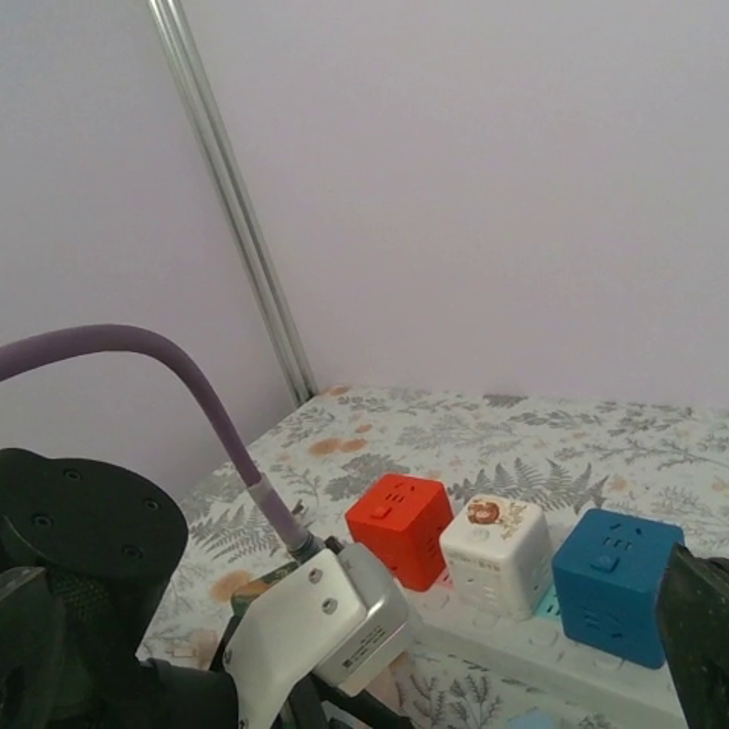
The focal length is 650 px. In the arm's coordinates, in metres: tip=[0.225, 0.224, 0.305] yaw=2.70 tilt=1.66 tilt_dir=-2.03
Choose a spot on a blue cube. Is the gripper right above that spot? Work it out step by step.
Blue cube: pixel (614, 553)
Where the gripper would land: below the picture
Gap right in the picture ≈ 0.086 m
Gap up in the picture ≈ 0.242 m
Picture right, in the arm's axes = (cos(yaw), sin(yaw)) = (cos(2.70), sin(2.70)) = (-0.904, 0.427)
Picture up, in the arm's axes = (-sin(yaw), cos(yaw)) = (-0.427, -0.904)
Move = gap right × picture right + gap up × picture up = 0.086 × (-0.904, 0.427) + 0.242 × (-0.427, -0.904) = (-0.181, -0.182) m
Target = tip + move = (0.225, 0.224) + (-0.181, -0.182) = (0.044, 0.042) m
Distance to move = √((-0.181)² + (-0.182)²) = 0.257 m
Lined up (within 0.02 m)? 0.257 ≥ 0.02, so no
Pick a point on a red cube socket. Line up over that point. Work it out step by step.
Red cube socket: pixel (398, 515)
Where the gripper would land: below the picture
Gap right in the picture ≈ -0.041 m
Gap up in the picture ≈ 0.329 m
Picture right, in the arm's axes = (cos(yaw), sin(yaw)) = (cos(2.70), sin(2.70)) = (-0.904, 0.427)
Picture up, in the arm's axes = (-sin(yaw), cos(yaw)) = (-0.427, -0.904)
Move = gap right × picture right + gap up × picture up = -0.041 × (-0.904, 0.427) + 0.329 × (-0.427, -0.904) = (-0.103, -0.315) m
Target = tip + move = (0.225, 0.224) + (-0.103, -0.315) = (0.122, -0.091) m
Distance to move = √((-0.103)² + (-0.315)²) = 0.331 m
Lined up before moving (within 0.02 m)? 0.331 ≥ 0.02, so no
